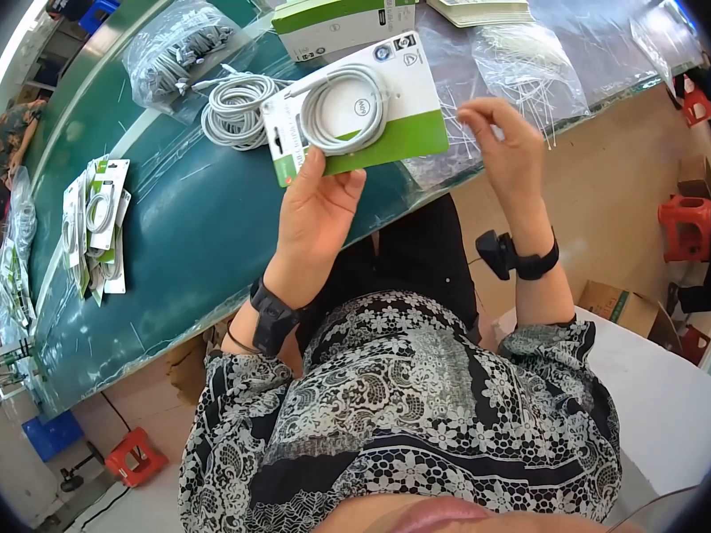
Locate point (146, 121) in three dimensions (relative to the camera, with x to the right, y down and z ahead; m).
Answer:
(-0.404, -0.281, 0.354)

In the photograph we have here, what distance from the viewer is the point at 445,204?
541 mm

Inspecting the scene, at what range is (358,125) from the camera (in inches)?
8.02

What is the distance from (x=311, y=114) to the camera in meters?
0.213

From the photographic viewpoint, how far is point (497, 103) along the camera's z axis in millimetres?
186

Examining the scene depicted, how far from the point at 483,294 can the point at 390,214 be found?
92.5 centimetres

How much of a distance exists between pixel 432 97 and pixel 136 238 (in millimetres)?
531

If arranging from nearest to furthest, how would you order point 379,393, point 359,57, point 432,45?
1. point 359,57
2. point 379,393
3. point 432,45

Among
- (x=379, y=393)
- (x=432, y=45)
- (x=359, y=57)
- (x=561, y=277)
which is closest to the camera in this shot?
(x=359, y=57)

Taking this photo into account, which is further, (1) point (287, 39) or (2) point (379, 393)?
(1) point (287, 39)

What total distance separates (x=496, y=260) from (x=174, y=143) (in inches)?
21.03

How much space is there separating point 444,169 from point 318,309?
338 mm

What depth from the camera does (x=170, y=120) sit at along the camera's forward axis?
0.356 meters

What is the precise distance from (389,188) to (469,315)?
11.71 inches

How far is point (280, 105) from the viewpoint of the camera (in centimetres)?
23.4

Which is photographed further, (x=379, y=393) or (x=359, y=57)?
(x=379, y=393)

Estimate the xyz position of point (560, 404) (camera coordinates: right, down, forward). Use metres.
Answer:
(0.187, 0.126, 0.171)

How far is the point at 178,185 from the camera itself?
372 millimetres

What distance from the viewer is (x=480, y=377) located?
0.700 feet

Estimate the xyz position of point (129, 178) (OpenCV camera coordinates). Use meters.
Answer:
(-0.444, -0.171, 0.379)

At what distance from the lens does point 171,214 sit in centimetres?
38.2

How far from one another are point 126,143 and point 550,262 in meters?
0.737
